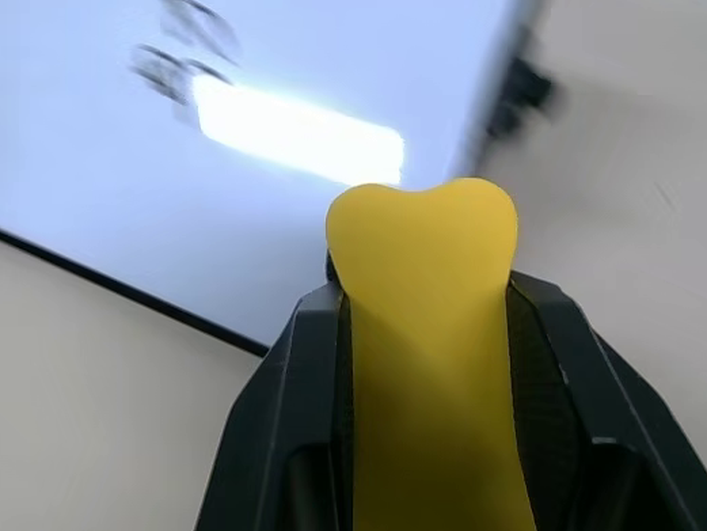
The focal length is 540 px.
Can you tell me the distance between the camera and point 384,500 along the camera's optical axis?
0.087 m

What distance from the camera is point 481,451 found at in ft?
0.281

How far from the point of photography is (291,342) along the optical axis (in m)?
0.073

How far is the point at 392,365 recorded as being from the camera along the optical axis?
0.088 m

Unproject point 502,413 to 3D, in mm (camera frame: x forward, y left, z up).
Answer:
(87, -24, -24)

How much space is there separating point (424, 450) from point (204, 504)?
0.127ft

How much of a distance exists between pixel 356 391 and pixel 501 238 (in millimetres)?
36

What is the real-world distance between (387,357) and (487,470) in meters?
0.024

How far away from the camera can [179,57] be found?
0.154 m

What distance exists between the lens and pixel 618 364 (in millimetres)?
68

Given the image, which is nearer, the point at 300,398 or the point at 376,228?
the point at 300,398

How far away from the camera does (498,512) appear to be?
0.271 ft

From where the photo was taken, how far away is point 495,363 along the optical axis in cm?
8.8

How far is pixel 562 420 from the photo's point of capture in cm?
6.6

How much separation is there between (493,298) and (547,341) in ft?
0.064

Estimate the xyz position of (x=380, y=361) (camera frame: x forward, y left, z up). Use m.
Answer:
(0.088, -0.005, -0.016)

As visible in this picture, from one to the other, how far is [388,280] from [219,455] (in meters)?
0.040

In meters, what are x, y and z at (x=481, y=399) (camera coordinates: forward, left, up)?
(0.087, -0.021, -0.022)
